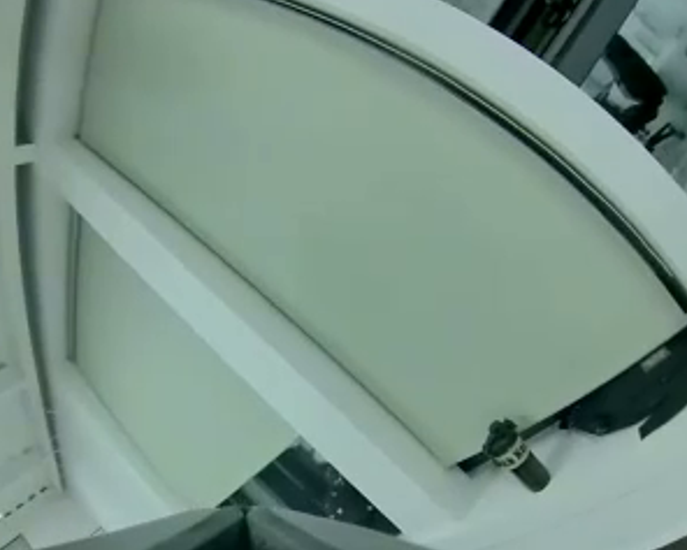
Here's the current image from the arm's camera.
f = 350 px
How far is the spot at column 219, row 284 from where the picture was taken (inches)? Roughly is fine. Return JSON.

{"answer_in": 39}

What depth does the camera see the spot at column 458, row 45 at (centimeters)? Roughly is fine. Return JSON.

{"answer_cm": 54}

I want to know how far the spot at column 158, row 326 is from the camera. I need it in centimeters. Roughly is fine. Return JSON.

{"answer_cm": 136}

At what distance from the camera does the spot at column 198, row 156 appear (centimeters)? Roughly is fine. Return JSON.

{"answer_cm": 98}

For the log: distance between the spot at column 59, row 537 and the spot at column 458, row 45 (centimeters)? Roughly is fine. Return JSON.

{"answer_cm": 595}

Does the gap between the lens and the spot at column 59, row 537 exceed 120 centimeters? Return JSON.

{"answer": true}

